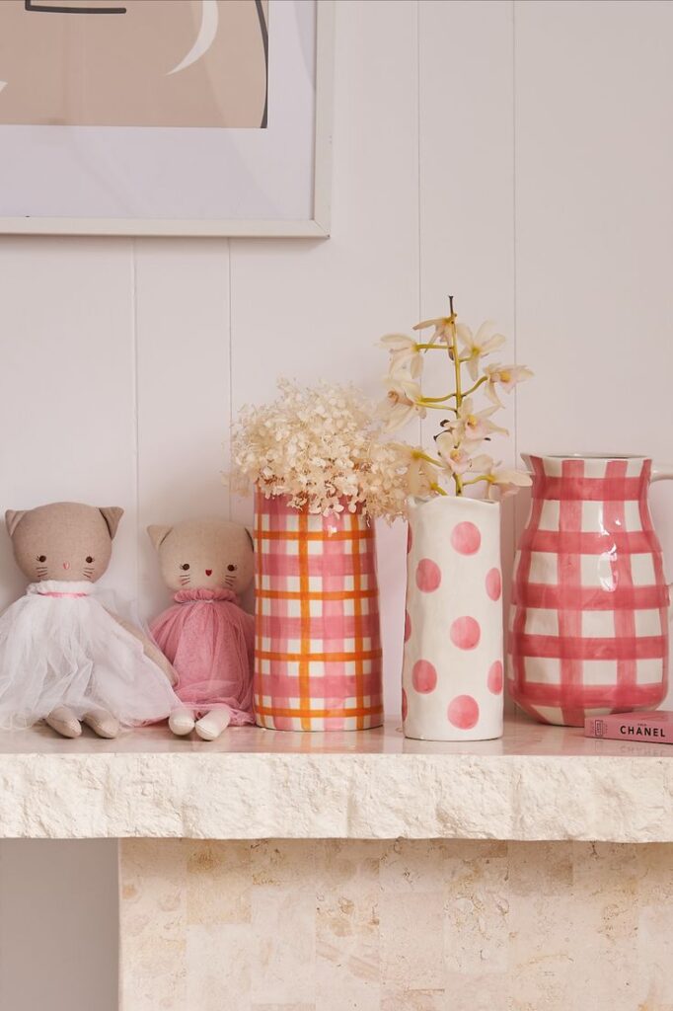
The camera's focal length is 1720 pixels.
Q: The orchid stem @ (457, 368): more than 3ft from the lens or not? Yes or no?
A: Yes
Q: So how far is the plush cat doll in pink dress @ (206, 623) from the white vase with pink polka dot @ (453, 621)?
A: 1.0ft
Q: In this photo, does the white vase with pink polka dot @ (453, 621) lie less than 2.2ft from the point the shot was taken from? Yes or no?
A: No
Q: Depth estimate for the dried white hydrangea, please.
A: 5.6ft
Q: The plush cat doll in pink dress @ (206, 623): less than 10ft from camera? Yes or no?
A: Yes
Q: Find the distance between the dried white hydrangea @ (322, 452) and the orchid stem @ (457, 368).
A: 0.6ft
